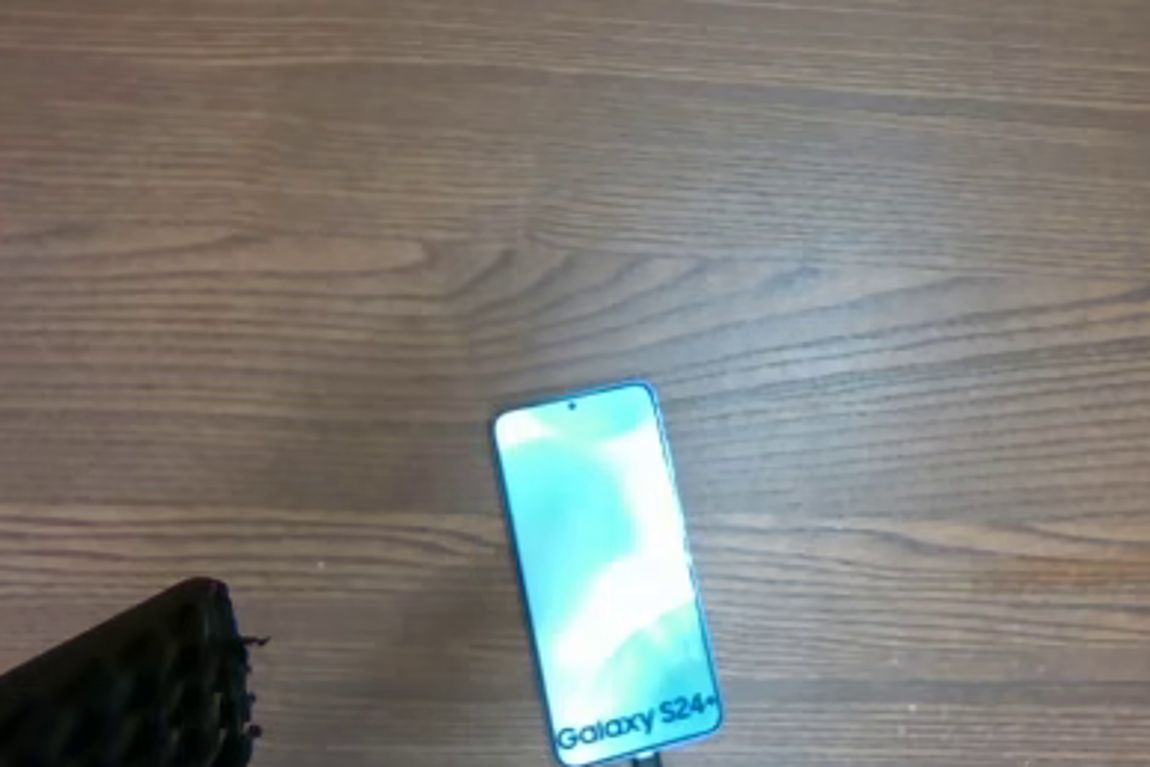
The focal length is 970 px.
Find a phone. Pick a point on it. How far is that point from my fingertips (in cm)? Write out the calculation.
Where the fingertips would meet: pixel (700, 632), depth ≈ 9.5 cm
Phone: pixel (583, 468), depth ≈ 43.3 cm
Forward = object depth - fingertip depth = 43.3 - 9.5 = 33.8 cm
Right of the fingertips ≈ -5.6 cm
Down from the fingertips ≈ 4.6 cm
Distance = √(forward² + right² + down²) = √(33.8² + (-5.6)² + 4.6²) = 34.6 cm
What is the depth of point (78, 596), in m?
0.405
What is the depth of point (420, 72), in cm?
46.5
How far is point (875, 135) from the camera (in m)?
0.490
